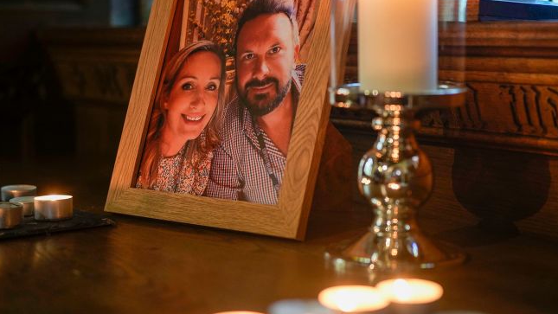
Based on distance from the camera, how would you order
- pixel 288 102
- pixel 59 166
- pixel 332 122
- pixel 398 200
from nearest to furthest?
pixel 398 200, pixel 288 102, pixel 332 122, pixel 59 166

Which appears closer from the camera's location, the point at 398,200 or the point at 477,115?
the point at 398,200

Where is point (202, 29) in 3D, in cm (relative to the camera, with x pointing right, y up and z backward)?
(-11, 19, -136)

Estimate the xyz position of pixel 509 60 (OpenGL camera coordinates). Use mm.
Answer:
(308, 129, -1177)

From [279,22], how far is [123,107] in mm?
1073

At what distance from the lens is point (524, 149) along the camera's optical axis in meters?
1.22

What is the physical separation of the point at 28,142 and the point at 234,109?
1465 millimetres

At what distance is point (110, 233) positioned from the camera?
1244mm

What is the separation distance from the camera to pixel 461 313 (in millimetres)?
809

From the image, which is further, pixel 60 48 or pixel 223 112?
pixel 60 48

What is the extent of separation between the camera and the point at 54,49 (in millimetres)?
2460

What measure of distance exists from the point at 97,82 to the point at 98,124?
0.42ft

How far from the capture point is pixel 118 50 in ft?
7.05

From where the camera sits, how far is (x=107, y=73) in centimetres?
225

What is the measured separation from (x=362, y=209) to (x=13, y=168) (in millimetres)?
848

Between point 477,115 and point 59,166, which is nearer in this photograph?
point 477,115

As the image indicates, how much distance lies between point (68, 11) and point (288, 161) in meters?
1.56

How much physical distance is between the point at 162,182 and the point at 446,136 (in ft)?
1.41

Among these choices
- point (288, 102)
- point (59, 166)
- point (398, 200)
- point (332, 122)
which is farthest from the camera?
point (59, 166)

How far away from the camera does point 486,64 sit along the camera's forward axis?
121 cm

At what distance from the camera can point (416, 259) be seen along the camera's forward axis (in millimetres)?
1045

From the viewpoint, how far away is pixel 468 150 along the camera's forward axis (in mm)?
1318

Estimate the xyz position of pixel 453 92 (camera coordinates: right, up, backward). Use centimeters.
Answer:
(20, 8, -102)
